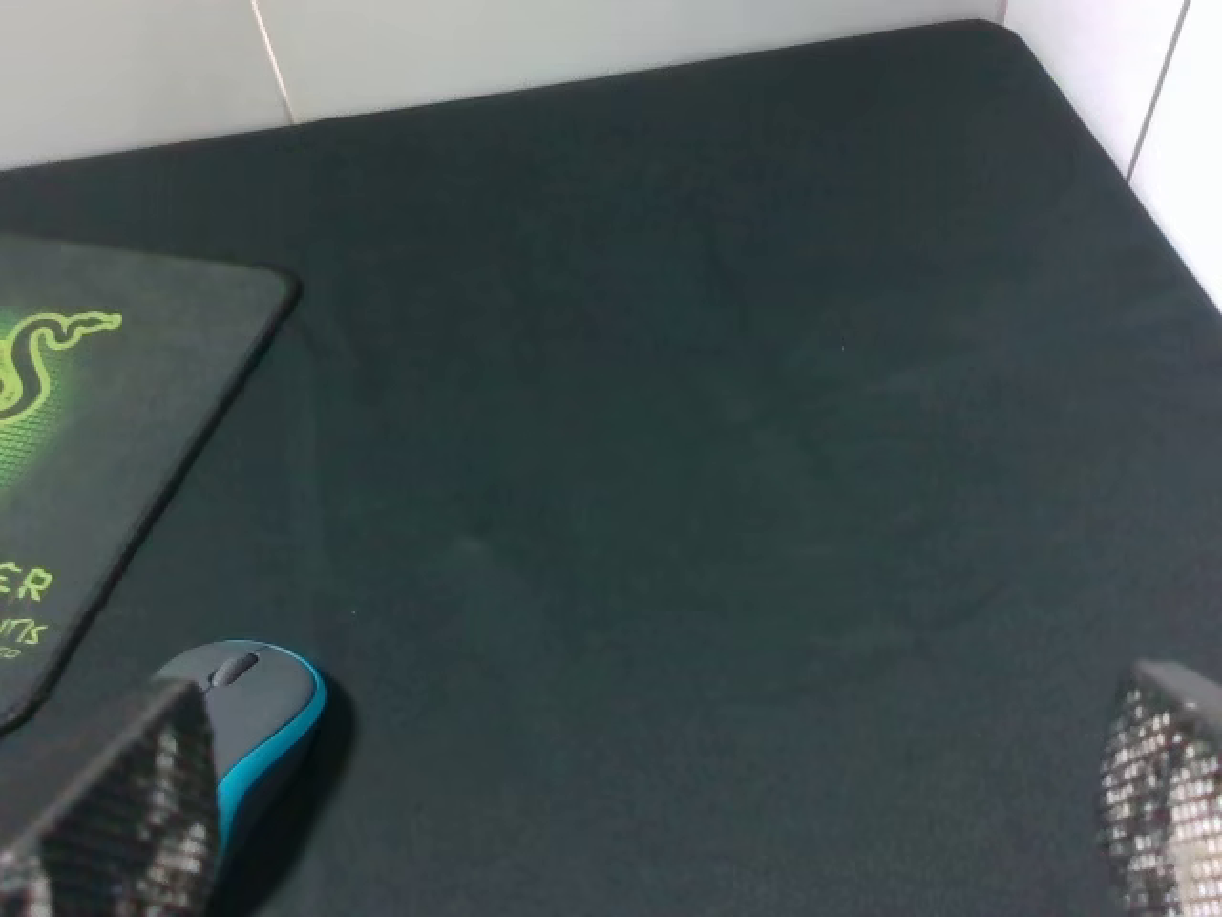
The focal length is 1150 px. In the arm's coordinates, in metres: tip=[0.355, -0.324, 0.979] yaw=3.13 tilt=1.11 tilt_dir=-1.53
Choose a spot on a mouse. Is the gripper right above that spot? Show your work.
Mouse: pixel (249, 711)
Where the gripper would land: below the picture
Error right in the picture ≈ -0.142 m
Error up in the picture ≈ 0.130 m
Picture right, in the arm's axes = (cos(yaw), sin(yaw)) = (cos(3.13), sin(3.13)) = (-1.000, 0.012)
Picture up, in the arm's axes = (-sin(yaw), cos(yaw)) = (-0.012, -1.000)
Move = error right * picture right + error up * picture up = -0.142 * (-1.000, 0.012) + 0.130 * (-0.012, -1.000) = (0.140, -0.132) m
Goal = tip + move = (0.355, -0.324) + (0.140, -0.132) = (0.495, -0.456) m
Distance to move = sqrt(0.140^2 + (-0.132)^2) = 0.192 m
Lined up (within 0.02 m)? 0.192 >= 0.02, so no
